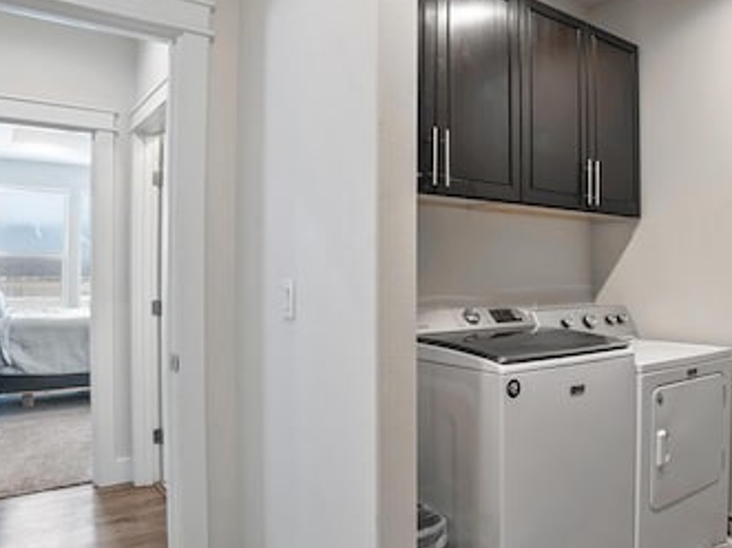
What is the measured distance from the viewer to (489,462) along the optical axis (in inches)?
69.5

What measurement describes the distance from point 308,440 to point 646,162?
211 cm

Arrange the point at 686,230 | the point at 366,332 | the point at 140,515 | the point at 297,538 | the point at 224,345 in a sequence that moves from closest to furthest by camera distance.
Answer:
the point at 366,332 < the point at 297,538 < the point at 224,345 < the point at 686,230 < the point at 140,515

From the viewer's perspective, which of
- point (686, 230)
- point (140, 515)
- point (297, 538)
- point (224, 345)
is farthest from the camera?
point (140, 515)

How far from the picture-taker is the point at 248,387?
2.08 meters

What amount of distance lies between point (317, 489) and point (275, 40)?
1.33m

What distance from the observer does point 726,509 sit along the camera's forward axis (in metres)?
2.46

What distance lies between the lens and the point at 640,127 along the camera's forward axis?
2798 mm

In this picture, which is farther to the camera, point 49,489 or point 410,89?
point 49,489

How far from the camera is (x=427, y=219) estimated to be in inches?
98.5

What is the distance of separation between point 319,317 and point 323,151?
17.4 inches

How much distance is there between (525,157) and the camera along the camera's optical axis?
7.71ft

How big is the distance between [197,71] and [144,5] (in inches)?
9.5

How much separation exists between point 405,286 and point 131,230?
2.50 m

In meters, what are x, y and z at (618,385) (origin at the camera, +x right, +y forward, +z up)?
(0.87, 2.00, -0.38)

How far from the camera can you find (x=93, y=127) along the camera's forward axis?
343cm

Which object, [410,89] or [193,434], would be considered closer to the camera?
[410,89]

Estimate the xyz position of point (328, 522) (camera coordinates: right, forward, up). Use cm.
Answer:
(-9, 162, -65)

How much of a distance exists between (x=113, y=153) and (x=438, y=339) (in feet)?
7.68

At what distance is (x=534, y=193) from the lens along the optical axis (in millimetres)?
2383

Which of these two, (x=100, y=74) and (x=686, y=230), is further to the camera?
(x=100, y=74)

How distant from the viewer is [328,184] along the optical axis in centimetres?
159

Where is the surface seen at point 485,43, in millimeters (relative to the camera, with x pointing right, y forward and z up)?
(456, 2204, 867)
